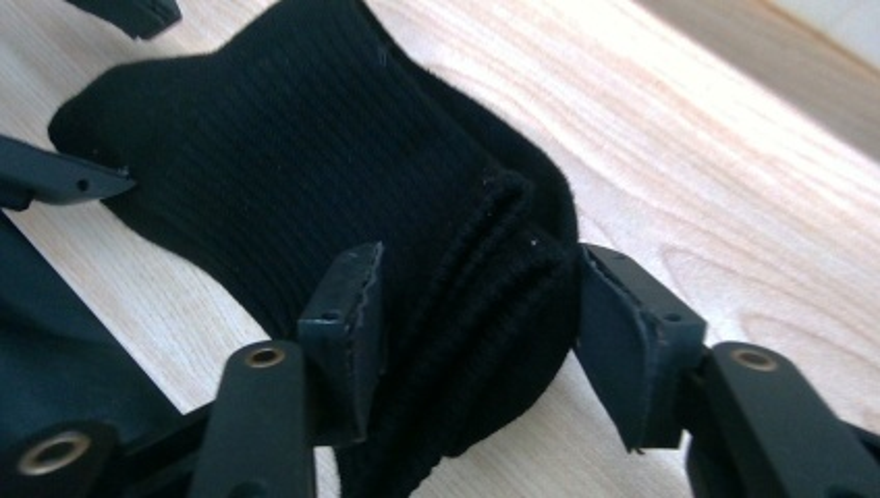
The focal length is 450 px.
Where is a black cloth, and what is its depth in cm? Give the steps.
Pixel: (304, 150)
Opposite edges: (218, 50), (518, 414)
Size in pixels = √((518 - 218)² + (414 - 50)²) = 472 px
Actual size ≈ 10.8 cm
Depth = focal length · actual size / size in pixels = 450 · 10.8 / 472 = 10.3 cm
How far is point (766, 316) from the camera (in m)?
0.130
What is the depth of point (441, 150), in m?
0.105
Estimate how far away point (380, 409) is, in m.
0.096
